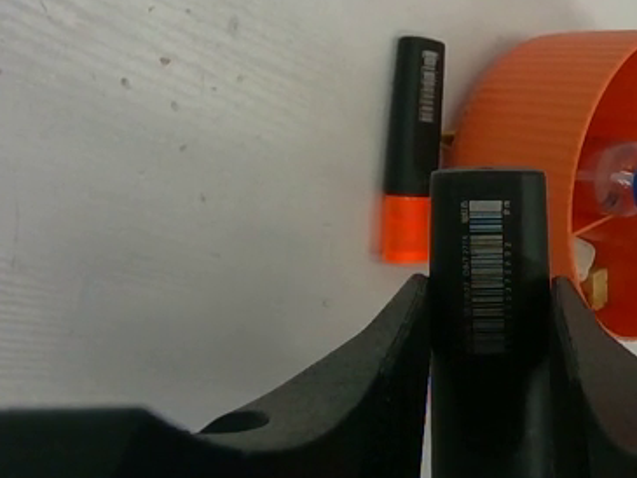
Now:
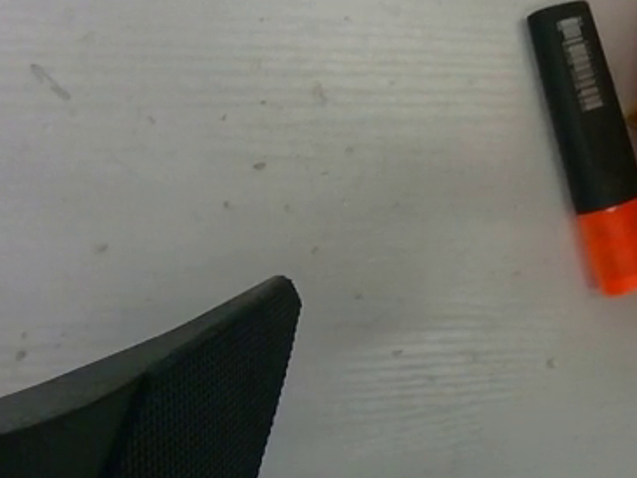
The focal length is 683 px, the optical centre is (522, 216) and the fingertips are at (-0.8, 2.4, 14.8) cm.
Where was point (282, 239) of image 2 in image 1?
[160, 128]
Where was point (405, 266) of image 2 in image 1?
[248, 187]
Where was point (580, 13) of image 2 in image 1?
[438, 50]
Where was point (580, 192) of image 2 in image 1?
[393, 178]
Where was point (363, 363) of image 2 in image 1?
[188, 252]
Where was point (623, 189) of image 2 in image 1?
[425, 186]
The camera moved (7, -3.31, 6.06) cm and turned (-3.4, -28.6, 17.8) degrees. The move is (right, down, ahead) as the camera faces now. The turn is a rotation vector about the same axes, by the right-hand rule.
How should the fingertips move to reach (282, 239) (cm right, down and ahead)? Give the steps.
In image 1: (160, 128)
Lens distortion: small
Corrected for the turn = (160, 128) rotated by (3.4, 28.6, -17.8) degrees = (511, 152)
Parallax in x = 511 − 282 = 229 px
Pixels from centre = 511 − 522 = -11 px
Depth = (focal length × move right − pixels from centre × move ahead) / parallax = (683 × 7 − (-11) × 6.06) / 229 = (4781 − (-66.66)) / 229 = 4847.66 / 229 = 21.2 cm
Right of the camera = (x − centre x) × depth / focal length = (282 − 522) × 21.2 / 683 = -7.4 cm
Down from the camera = (y − centre y) × depth / focal length = (239 − 216) × 21.2 / 683 = 0.7 cm
From the fingertips = (right, down, depth) − fingertips = (-7.4, 0.7, 21.2) − (-0.8, 2.4, 14.8) = (-6.6, -1.7, 6.4) cm
Between the fingers? no
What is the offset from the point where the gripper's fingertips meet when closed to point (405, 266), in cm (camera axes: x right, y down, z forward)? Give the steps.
In image 1: (248, 187)
Lens distortion: small
Corrected for the turn = (248, 187) rotated by (3.4, 28.6, -17.8) degrees = (595, 178)
Parallax in x = 595 − 405 = 190 px
Pixels from centre = 595 − 522 = 73 px
Depth = (focal length × move right − pixels from centre × move ahead) / parallax = (683 × 7 − 73 × 6.06) / 190 = (4781 − 442.38) / 190 = 4338.62 / 190 = 22.8 cm
Right of the camera = (x − centre x) × depth / focal length = (405 − 522) × 22.8 / 683 = -3.9 cm
Down from the camera = (y − centre y) × depth / focal length = (266 − 216) × 22.8 / 683 = 1.7 cm
From the fingertips = (right, down, depth) − fingertips = (-3.9, 1.7, 22.8) − (-0.8, 2.4, 14.8) = (-3.1, -0.7, 8.0) cm
Between the fingers? no
